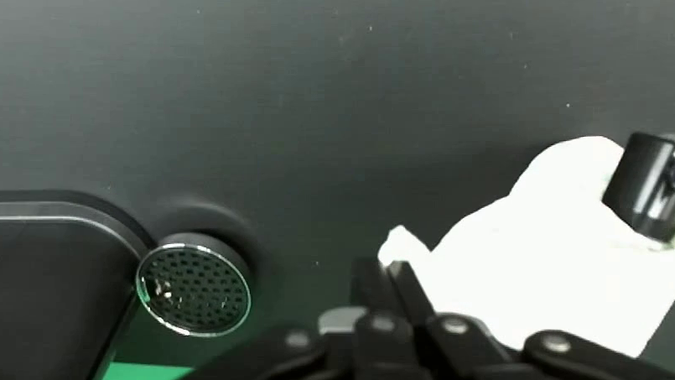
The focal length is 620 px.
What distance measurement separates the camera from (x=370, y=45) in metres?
0.385

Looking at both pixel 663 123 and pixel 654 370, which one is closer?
pixel 654 370

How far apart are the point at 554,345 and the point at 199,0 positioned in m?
0.319

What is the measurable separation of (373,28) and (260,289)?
0.751ft

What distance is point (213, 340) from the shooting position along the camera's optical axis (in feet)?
1.736

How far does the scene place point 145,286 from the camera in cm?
45.9

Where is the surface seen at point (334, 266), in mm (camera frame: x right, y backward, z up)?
(-3, -478, -60)

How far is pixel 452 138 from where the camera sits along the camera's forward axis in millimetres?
414

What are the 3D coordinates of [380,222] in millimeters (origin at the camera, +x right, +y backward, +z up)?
(30, -453, -24)

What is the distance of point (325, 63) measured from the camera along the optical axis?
1.288 ft

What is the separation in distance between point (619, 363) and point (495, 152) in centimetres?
30.8

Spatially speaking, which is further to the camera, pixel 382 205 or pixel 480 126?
pixel 382 205

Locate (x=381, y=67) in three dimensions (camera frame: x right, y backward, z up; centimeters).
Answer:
(2.6, -39.2, 7.5)

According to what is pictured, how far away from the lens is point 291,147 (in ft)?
1.396

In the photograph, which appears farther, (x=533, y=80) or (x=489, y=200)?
(x=489, y=200)

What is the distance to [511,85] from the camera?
0.393m

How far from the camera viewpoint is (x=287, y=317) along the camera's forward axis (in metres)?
0.510

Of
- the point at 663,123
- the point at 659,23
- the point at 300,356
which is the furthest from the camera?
the point at 663,123

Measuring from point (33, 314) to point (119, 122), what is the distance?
0.471 ft

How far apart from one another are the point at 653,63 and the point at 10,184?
0.448 meters

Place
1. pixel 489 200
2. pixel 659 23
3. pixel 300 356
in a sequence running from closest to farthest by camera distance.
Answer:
pixel 300 356 < pixel 659 23 < pixel 489 200

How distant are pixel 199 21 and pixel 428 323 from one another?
0.304 meters

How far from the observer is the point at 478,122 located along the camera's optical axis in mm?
407
